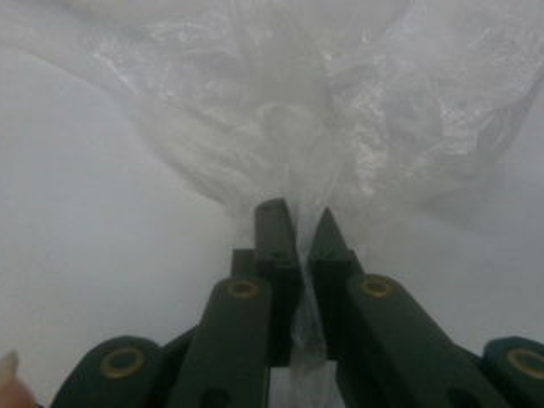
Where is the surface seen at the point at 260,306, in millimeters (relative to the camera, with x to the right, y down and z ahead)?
(-2, 18, 64)

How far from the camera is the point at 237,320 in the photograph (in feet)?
0.20

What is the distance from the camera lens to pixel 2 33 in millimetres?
153

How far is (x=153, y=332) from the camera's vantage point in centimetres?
12.6

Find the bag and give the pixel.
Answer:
(322, 102)

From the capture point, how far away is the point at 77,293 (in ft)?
0.43

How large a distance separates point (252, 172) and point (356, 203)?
34 millimetres

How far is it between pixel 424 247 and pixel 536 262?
0.05 metres

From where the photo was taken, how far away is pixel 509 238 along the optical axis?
0.435ft

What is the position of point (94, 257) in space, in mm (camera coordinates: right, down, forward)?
(-65, 20, 133)

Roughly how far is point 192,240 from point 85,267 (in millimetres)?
44

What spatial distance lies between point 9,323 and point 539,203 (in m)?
0.20

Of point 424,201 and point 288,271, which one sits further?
point 424,201

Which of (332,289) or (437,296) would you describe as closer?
(332,289)

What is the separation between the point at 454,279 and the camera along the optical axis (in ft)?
0.43

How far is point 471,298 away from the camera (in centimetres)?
12.9

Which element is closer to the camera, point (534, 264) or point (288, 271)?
point (288, 271)

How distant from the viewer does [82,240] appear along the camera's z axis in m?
0.13
